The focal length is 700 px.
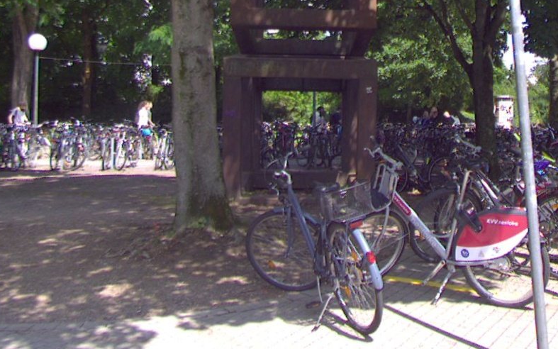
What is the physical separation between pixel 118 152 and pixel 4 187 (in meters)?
4.53

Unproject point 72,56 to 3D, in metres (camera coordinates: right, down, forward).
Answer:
(-12.56, -7.01, 43.72)

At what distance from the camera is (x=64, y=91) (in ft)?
125

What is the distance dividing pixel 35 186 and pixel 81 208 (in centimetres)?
384

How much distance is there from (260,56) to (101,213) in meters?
3.02

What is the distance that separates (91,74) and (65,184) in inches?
932

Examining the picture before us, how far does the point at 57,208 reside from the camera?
35.5 feet

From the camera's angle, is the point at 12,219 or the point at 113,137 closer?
the point at 12,219

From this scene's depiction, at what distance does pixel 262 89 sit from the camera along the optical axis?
14.5 metres

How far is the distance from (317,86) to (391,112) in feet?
85.6

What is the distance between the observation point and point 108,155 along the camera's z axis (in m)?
18.4

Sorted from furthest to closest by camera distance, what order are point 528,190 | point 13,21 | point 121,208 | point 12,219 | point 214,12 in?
point 13,21 → point 121,208 → point 12,219 → point 214,12 → point 528,190

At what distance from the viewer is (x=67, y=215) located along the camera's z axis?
9978 millimetres

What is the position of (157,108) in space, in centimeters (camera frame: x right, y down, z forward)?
(-622, -334, 3659)

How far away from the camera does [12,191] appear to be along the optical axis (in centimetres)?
1337

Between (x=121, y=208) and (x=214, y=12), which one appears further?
(x=121, y=208)

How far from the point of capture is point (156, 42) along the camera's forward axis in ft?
98.7

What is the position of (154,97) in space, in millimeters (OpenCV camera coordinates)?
(-7368, -4482, 42428)

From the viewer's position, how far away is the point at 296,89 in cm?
1458

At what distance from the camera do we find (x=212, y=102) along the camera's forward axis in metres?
7.08

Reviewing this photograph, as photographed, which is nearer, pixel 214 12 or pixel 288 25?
pixel 214 12

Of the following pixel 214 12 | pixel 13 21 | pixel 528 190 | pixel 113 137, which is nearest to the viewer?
pixel 528 190

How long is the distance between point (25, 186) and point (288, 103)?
24762 mm
